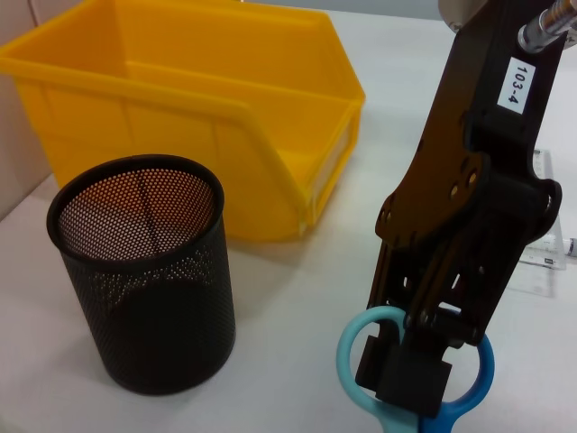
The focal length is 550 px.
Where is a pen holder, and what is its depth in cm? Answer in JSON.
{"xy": [144, 289], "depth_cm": 24.9}
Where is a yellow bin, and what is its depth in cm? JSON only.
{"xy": [198, 99], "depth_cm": 31.1}
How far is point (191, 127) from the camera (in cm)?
33.1
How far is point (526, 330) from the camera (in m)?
0.332
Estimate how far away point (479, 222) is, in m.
0.177
